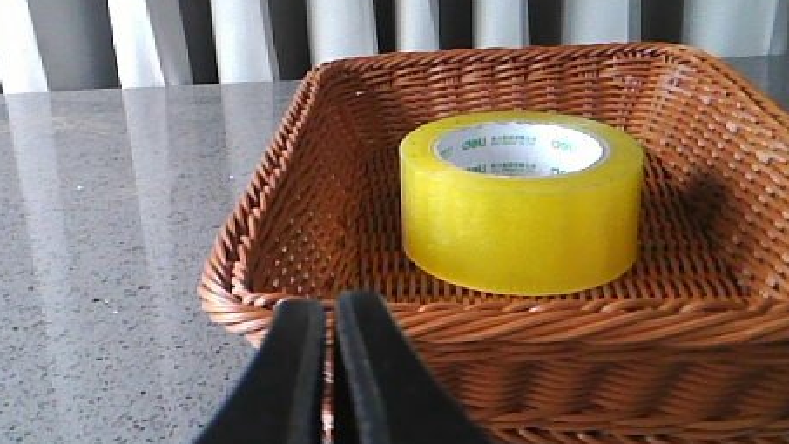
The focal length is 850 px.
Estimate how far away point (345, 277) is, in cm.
39.6
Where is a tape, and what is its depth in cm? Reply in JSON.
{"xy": [521, 199], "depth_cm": 35.0}
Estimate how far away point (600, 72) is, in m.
0.540
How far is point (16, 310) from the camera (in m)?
0.414
